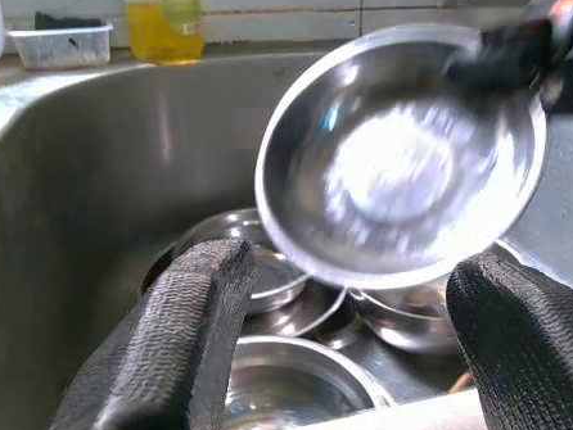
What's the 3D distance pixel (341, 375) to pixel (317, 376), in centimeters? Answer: 1.9cm
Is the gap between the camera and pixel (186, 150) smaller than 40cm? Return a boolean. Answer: False
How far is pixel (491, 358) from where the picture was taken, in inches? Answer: 3.3in
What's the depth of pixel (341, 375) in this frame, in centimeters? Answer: 34.9cm
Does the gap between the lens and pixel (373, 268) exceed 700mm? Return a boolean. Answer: False
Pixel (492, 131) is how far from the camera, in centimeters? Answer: 26.6cm
